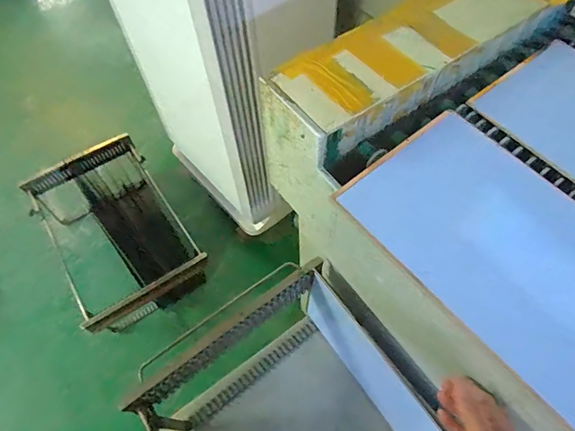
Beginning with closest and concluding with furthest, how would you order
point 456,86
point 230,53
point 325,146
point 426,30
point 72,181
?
1. point 325,146
2. point 426,30
3. point 456,86
4. point 230,53
5. point 72,181

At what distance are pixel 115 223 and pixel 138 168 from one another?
0.858 ft

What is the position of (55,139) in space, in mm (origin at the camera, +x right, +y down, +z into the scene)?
(-1117, -370, 2008)

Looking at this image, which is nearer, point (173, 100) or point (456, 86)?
point (456, 86)

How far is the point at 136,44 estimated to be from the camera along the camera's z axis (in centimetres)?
151.4

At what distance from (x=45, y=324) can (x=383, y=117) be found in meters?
1.47

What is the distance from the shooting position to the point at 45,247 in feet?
5.50

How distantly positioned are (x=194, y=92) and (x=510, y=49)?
124.9 cm

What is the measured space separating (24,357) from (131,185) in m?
0.76

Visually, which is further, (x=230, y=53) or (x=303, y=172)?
(x=230, y=53)

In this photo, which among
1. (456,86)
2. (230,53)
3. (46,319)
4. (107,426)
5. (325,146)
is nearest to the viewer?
(325,146)

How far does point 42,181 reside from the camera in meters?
1.57

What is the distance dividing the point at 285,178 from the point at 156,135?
4.438ft

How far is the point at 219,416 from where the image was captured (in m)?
0.89

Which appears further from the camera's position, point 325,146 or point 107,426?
point 107,426

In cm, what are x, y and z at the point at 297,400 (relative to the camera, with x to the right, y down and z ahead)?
(2.3, 40.4, 87.4)

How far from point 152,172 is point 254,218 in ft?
1.91

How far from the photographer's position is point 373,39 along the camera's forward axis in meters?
0.62

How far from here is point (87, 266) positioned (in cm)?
160.4

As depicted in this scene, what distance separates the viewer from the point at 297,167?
2.097 feet

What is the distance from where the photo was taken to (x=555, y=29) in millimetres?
765

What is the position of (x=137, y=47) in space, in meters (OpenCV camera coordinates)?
(-0.548, -0.622, 1.517)

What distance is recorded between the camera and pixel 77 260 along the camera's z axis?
5.406 feet
